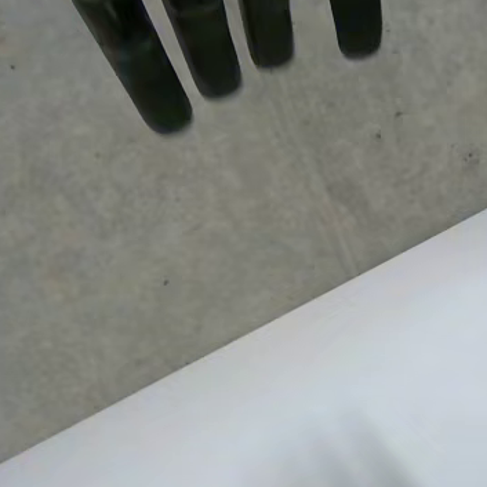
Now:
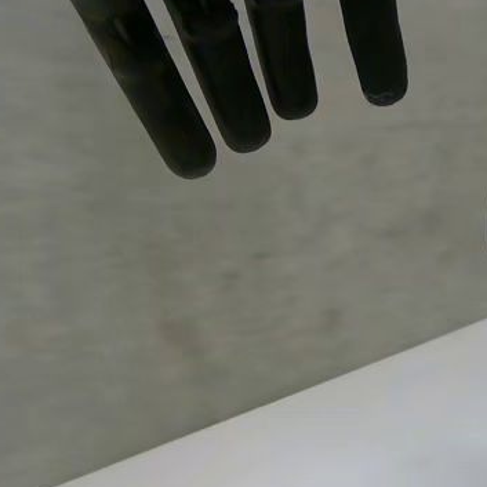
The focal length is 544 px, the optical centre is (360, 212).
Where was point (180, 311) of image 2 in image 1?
[339, 172]
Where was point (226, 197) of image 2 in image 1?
[359, 67]
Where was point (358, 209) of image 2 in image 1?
[480, 53]
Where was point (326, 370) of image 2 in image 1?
[472, 206]
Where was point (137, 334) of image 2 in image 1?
[310, 196]
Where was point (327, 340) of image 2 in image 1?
[469, 179]
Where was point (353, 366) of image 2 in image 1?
out of view
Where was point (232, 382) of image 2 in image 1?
[393, 225]
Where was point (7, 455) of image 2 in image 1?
[240, 296]
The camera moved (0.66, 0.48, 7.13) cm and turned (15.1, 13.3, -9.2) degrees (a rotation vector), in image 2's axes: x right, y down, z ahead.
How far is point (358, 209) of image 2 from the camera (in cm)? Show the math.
In image 1: (480, 53)
Lens distortion: small
Without the rotation = (480, 53) rotated by (-15.1, -13.3, 9.2) degrees = (361, 213)
Shift in y = 213 - 209 = 4 px, too small to triangulate
Estimated depth ≈ 71.3 cm
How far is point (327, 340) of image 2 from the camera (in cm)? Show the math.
In image 1: (469, 179)
Lens distortion: small
Without the rotation = (469, 179) rotated by (-15.1, -13.3, 9.2) degrees = (334, 331)
Shift in y = 331 - 340 = -9 px, too small to triangulate
Estimated depth ≈ 67.5 cm
